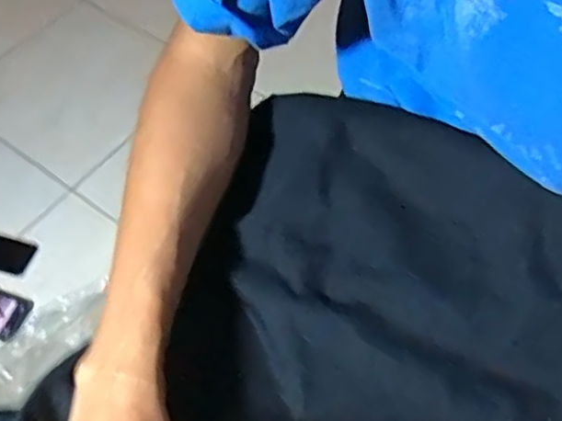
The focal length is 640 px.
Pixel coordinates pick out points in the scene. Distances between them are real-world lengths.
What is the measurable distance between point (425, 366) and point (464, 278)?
2.49 inches

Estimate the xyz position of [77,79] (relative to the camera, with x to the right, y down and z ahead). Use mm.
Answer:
(-437, -282, 1359)

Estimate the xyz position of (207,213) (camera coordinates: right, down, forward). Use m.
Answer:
(-0.050, 0.002, 0.431)

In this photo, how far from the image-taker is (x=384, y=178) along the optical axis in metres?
0.435

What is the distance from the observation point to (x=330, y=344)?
42.1cm

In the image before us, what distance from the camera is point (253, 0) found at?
0.387 metres

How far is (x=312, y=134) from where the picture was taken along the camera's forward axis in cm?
46.1

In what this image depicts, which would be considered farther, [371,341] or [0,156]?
[0,156]

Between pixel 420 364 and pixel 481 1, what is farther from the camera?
pixel 420 364

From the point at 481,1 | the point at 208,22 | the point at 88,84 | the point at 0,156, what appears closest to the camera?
the point at 481,1

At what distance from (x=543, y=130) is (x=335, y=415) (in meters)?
0.212

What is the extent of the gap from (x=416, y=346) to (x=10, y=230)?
0.919 m

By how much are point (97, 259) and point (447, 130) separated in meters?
0.792

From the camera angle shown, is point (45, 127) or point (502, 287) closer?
point (502, 287)

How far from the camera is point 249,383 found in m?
0.405

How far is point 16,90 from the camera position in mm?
1309

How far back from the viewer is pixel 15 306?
1029 mm

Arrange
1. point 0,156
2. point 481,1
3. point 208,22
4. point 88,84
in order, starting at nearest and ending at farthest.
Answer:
point 481,1 < point 208,22 < point 0,156 < point 88,84

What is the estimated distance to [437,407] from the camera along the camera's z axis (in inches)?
16.30

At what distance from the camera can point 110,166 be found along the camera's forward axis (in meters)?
1.207

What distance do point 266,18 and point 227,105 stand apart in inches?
2.69

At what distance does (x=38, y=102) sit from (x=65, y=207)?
0.932 feet

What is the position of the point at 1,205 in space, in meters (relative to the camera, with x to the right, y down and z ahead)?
(-0.518, -0.009, 1.165)
